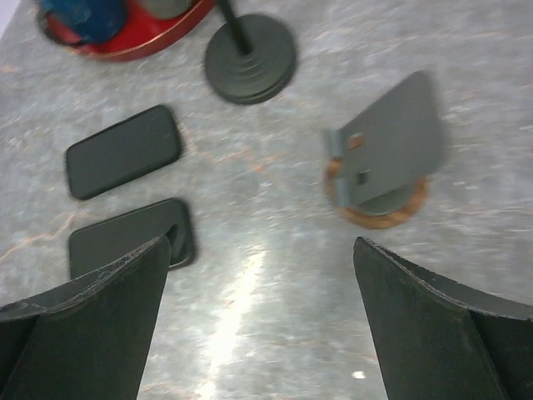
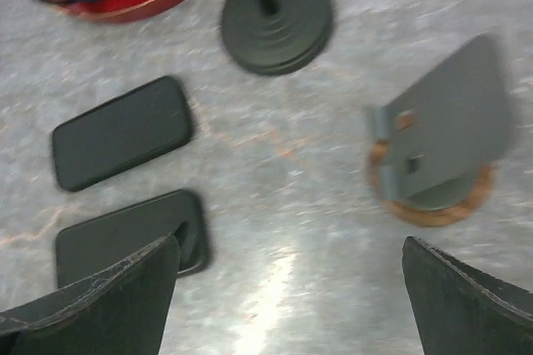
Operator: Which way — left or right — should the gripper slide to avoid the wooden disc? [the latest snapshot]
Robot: Left
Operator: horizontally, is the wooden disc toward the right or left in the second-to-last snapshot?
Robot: Right
